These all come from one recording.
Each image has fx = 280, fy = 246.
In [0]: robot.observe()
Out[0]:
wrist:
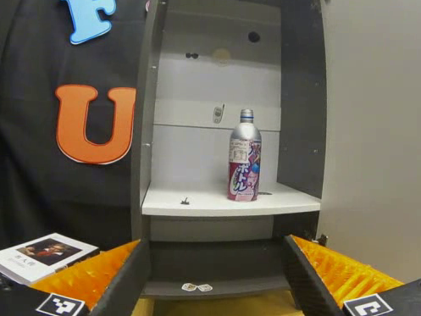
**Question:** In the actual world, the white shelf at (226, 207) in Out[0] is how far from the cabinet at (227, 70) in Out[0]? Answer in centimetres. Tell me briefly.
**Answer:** That's roughly 41.9 cm.

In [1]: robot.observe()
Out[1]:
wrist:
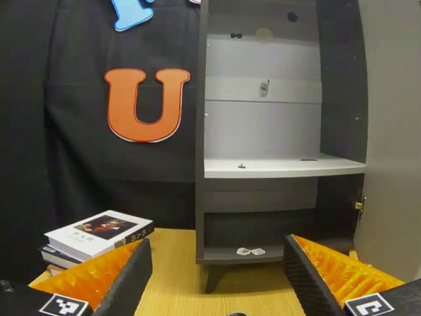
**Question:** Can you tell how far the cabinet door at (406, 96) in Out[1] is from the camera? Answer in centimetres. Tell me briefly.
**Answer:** 37.1 cm or so.

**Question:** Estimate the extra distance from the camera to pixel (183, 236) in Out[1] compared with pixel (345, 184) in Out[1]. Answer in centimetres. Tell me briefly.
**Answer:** Something like 26.2 cm.

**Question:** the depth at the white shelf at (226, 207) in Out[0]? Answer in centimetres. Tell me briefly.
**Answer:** 47.1 cm, roughly.

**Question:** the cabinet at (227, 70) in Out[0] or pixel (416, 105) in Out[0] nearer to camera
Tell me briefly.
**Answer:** Pixel (416, 105) in Out[0] is nearer.

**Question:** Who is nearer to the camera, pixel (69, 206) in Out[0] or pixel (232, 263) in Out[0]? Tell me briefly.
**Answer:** Closer: pixel (232, 263) in Out[0]

